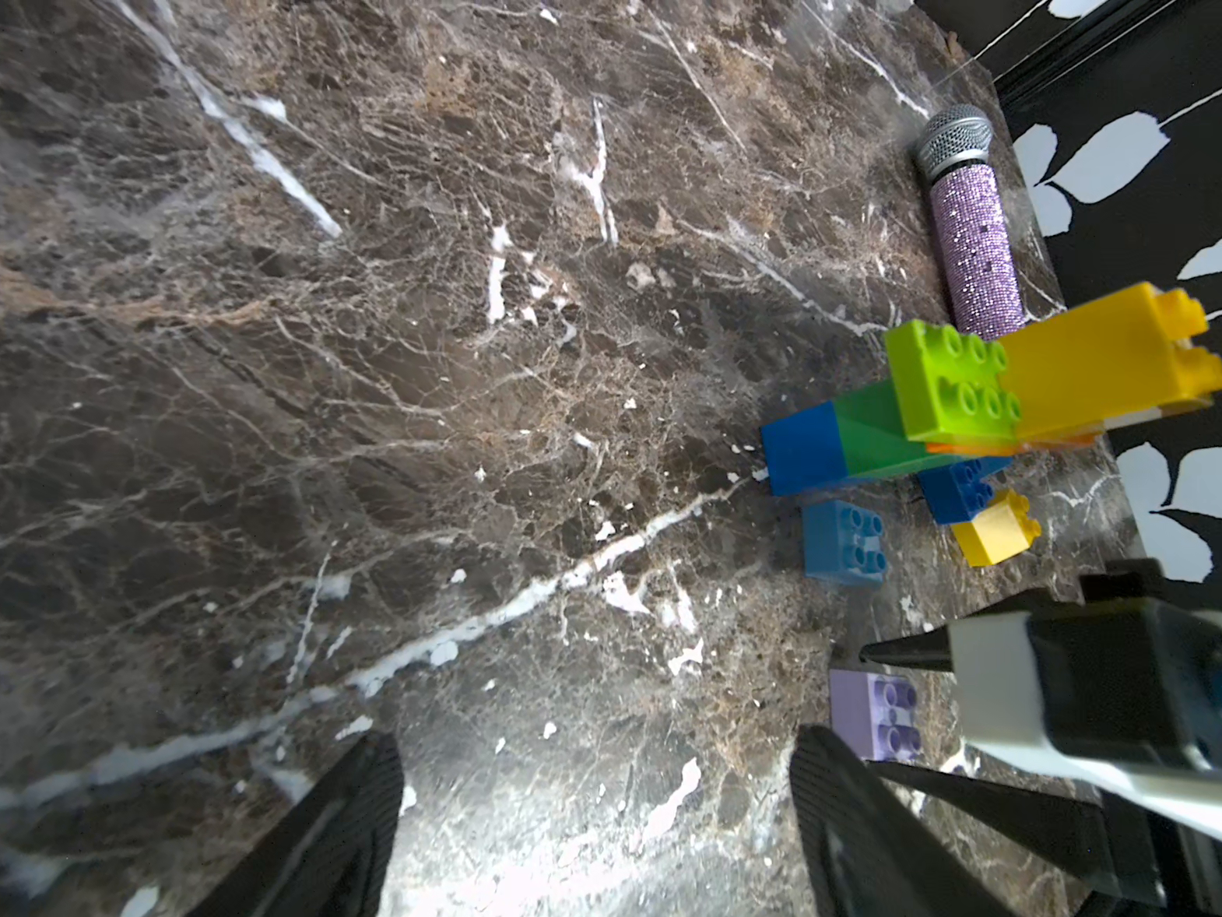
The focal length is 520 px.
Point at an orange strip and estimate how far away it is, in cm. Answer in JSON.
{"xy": [985, 443], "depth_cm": 16.5}
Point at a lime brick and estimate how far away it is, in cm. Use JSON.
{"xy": [947, 380], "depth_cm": 15.0}
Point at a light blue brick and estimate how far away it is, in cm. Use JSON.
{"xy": [844, 540], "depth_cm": 23.7}
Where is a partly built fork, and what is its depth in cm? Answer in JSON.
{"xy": [864, 446], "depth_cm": 20.7}
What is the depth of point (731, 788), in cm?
19.6
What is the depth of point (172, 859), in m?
0.114
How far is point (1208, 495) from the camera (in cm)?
54.2
